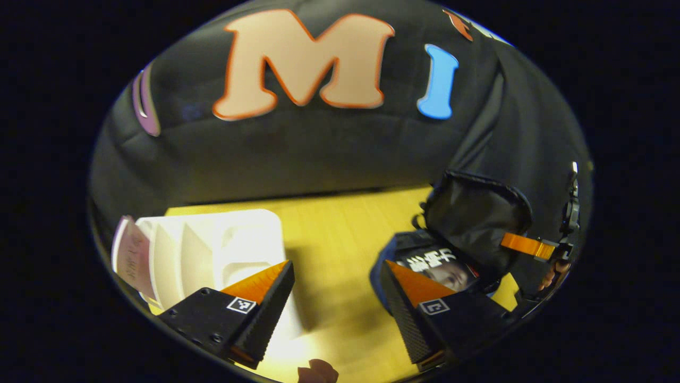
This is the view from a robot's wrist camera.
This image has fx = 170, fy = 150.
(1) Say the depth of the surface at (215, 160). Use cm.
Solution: 33.1cm
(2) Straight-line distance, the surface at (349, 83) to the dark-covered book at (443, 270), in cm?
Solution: 47.6cm
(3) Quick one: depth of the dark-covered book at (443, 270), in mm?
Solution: 276mm
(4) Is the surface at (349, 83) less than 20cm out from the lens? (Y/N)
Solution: N
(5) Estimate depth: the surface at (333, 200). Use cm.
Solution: 55.3cm
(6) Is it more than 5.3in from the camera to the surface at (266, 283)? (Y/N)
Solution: N
